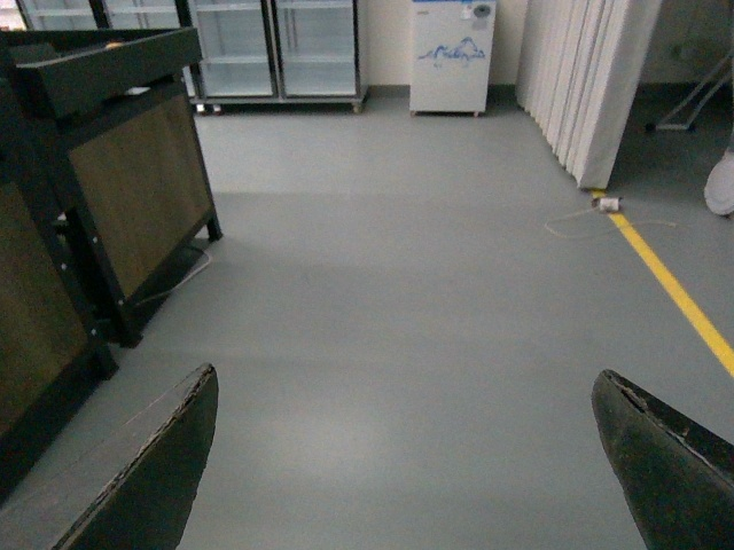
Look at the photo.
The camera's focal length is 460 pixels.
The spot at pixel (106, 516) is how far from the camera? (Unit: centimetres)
6.4cm

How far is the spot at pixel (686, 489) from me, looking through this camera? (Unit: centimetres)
7.4cm

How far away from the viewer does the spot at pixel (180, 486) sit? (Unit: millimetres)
83mm

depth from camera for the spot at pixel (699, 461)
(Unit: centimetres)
7.1cm

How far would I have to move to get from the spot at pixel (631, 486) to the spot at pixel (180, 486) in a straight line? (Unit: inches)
3.3in

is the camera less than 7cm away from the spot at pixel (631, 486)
no

